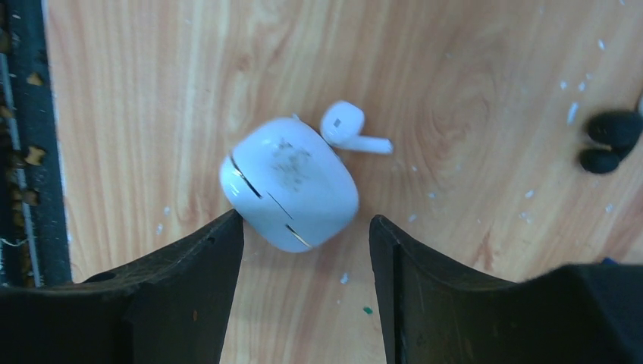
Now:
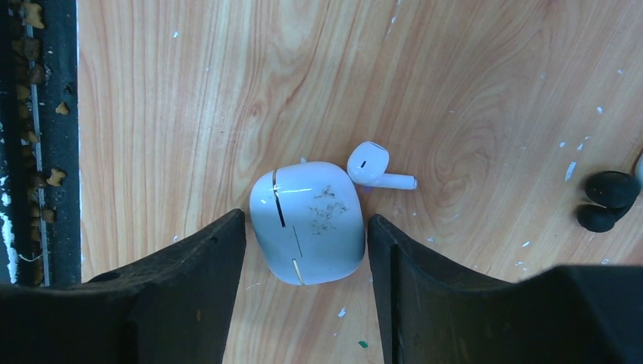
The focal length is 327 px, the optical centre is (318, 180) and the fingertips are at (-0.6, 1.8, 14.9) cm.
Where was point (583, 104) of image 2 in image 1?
[584, 39]
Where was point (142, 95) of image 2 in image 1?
[120, 54]
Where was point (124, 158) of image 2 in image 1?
[106, 126]
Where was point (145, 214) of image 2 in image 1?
[133, 187]
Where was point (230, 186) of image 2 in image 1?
[220, 149]
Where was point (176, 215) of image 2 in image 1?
[166, 185]
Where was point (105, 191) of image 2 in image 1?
[87, 163]
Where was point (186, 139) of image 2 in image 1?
[170, 100]
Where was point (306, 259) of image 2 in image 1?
[298, 220]
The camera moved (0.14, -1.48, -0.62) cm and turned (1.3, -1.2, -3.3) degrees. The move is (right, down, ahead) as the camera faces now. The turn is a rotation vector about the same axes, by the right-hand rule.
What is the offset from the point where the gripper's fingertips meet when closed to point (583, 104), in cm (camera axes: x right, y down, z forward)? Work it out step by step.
Match in image 1: (584, 39)
Lens distortion: small
With the camera's turn undone = (584, 39) rotated by (-1.3, 1.2, 3.3) degrees = (601, 61)
Shift in y = 61 − 104 = -43 px
Pixels from centre = 61 − 180 = -119 px
Depth = (focal length × move down − pixels from centre × move ahead) ÷ shift = (327 × (-1.48) − (-119) × (-0.62)) ÷ (-43) = (-483.96 − 73.78) ÷ (-43) = -557.74 ÷ (-43) = 13.0 cm
Right of the camera ≈ 10.7 cm
Down from the camera ≈ -3.1 cm
Offset = (right, down, depth) − fingertips = (10.7, -3.1, 13.0) − (-0.6, 1.8, 14.9) = (11.3, -4.9, -1.9) cm
Would the fingertips close on that exact spot? no
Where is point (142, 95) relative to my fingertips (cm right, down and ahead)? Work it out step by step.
Match in image 1: (120, 54)
Lens distortion: small
With the camera's turn undone = (120, 54) rotated by (-1.3, 1.2, 3.3) degrees = (138, 53)
Shift in y = 53 − 95 = -42 px
Pixels from centre = 53 − 180 = -127 px
Depth = (focal length × move down − pixels from centre × move ahead) ÷ shift = (327 × (-1.48) − (-127) × (-0.62)) ÷ (-42) = (-483.96 − 78.74) ÷ (-42) = -562.7 ÷ (-42) = 13.4 cm
Right of the camera = (x − centre x) × depth ÷ focal length = (142 − 318) × 13.4 ÷ 327 = -7.2 cm
Down from the camera = (y − centre y) × depth ÷ focal length = (95 − 180) × 13.4 ÷ 327 = -3.5 cm
Offset = (right, down, depth) − fingertips = (-7.2, -3.5, 13.4) − (-0.6, 1.8, 14.9) = (-6.6, -5.3, -1.5) cm
Would the fingertips close on that exact spot? no
